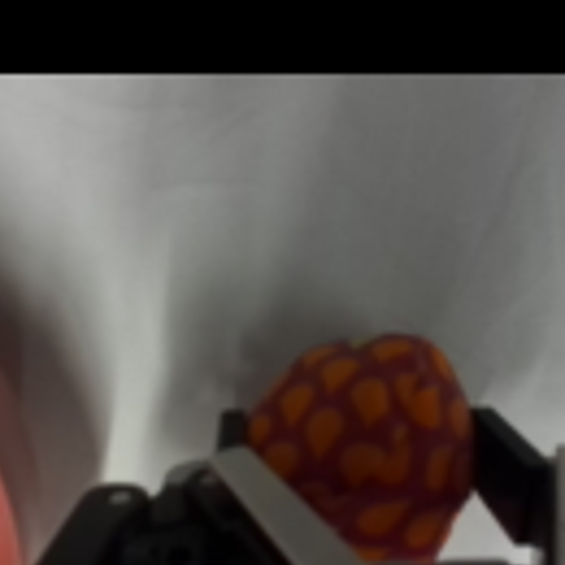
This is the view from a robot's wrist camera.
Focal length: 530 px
Where along the depth axis is the surface at <158, 367>, counting from the camera? Tell me briefly.
16.1 cm or so.
Is the surface at <554, 328> or the red ball near <362, 441> the nearer one? Answer in a sentence.
It looks like the red ball near <362, 441> is nearer.
So how far away from us is the surface at <15, 115> in this picture? Tell me briefly.
15.1 cm from the camera.
The surface at <67, 128> is how far from the camera? Answer in a sentence.
The surface at <67, 128> sits about 15.3 cm away.
For this image, determine the depth of the surface at <497, 554>. Tell me briefly.
About 17.7 cm from the camera.
Say which is more distant from the camera: the surface at <371, 523> or the surface at <245, 262>. Answer in a sentence.
The surface at <245, 262> is the more distant one.
